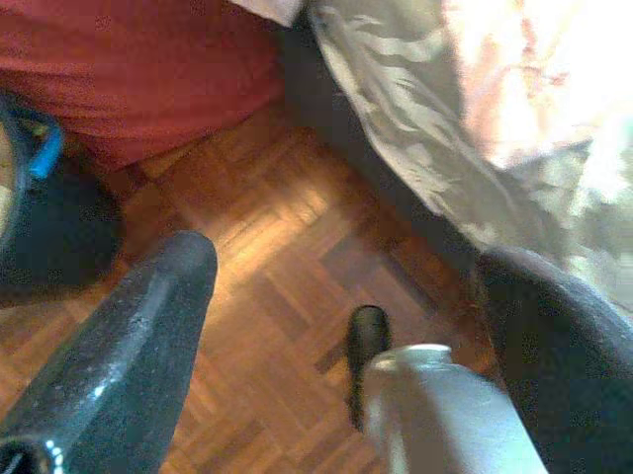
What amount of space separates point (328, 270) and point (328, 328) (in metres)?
0.095

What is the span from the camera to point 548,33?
0.254 m

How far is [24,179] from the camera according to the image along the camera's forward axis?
38.8 centimetres

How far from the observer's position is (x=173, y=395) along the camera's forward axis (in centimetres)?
7.2

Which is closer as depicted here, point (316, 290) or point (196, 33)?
point (196, 33)

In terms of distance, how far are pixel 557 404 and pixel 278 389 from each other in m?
0.616

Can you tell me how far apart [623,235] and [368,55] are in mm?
264

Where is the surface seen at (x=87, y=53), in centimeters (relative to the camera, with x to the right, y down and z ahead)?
(-24.9, -20.0, 43.3)

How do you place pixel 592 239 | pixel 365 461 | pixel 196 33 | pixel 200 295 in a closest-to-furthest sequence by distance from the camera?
pixel 200 295, pixel 592 239, pixel 196 33, pixel 365 461

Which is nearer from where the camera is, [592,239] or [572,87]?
[572,87]

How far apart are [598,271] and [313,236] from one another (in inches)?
16.38

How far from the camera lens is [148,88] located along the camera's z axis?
1.695 ft

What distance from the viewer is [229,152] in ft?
2.245

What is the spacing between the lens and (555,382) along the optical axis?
0.226 ft

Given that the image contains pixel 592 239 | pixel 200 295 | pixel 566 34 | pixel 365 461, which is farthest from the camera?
pixel 365 461

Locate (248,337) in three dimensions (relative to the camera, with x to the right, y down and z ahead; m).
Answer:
(-0.108, 0.164, 0.647)

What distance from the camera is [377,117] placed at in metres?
0.437

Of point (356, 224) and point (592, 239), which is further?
point (356, 224)

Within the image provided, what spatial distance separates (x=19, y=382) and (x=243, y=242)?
0.426 metres

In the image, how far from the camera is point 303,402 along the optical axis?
634 millimetres

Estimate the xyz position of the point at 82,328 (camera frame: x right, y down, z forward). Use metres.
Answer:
(-0.036, 0.014, 0.062)

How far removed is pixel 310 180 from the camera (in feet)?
2.231

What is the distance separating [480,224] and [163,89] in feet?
1.435
